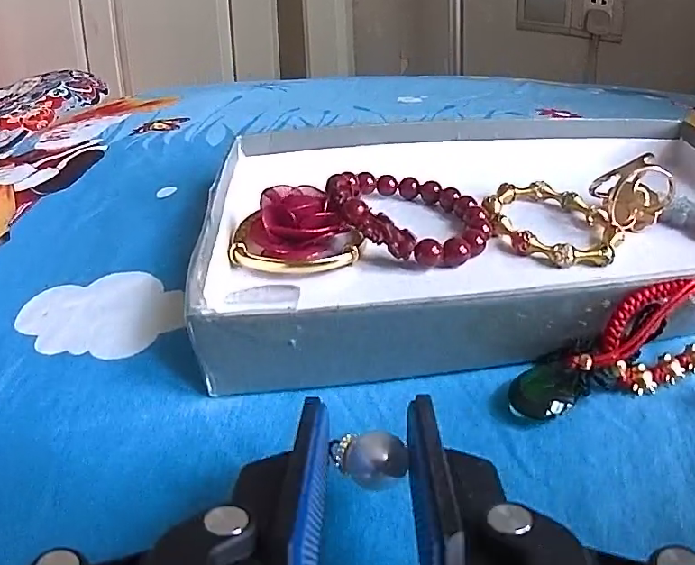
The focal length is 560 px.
Looking at this photo, what's the depth of pixel (296, 151)?
a) 308 mm
b) 621 mm
-> a
Which would the camera see as farther away: pixel (493, 60) or pixel (549, 217)?
a) pixel (549, 217)
b) pixel (493, 60)
-> b
Judging from the image, how far is pixel (296, 151) from pixel (239, 334)?
a) 93 mm
b) 51 mm
c) 171 mm
-> c
Which object, pixel (356, 507) or pixel (239, 334), has more distance to the camera?
a) pixel (239, 334)
b) pixel (356, 507)
-> a
what is distance of pixel (283, 367) to the camera
a) 303 mm
b) 172 mm
-> b
I want to know how far pixel (283, 367) is from pixel (493, 60).
a) 1509 mm
b) 231 mm
c) 807 mm
d) 432 mm
-> c
